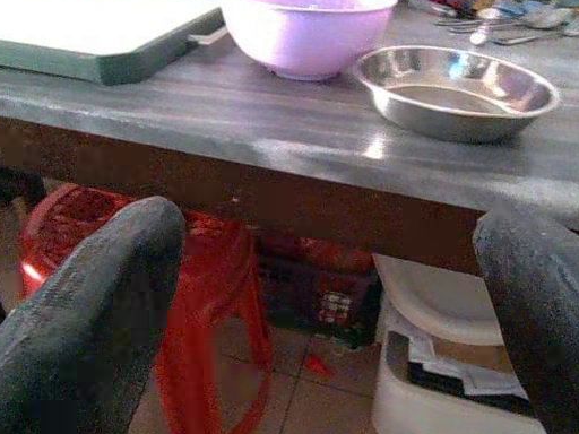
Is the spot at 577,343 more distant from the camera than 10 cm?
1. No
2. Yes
1

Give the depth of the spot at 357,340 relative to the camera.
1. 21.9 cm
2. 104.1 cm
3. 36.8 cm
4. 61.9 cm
2

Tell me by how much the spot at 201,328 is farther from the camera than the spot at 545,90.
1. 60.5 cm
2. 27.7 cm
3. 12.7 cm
2

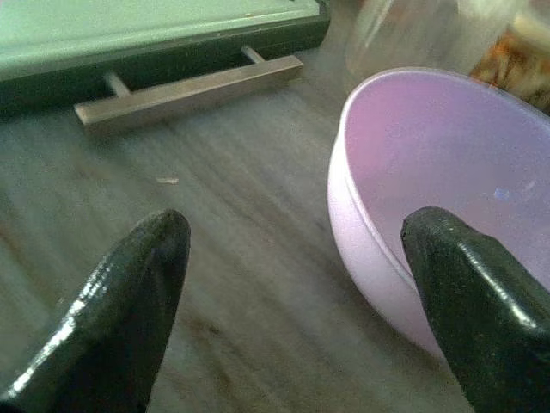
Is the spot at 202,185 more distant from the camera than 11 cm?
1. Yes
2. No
1

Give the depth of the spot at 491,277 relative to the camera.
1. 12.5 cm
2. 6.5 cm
2

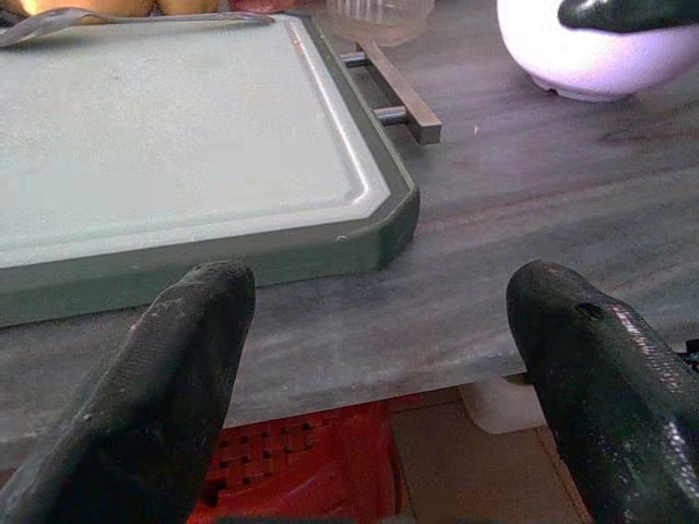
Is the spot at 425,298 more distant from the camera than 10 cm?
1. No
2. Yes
2

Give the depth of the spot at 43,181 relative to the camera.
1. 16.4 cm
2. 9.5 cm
1

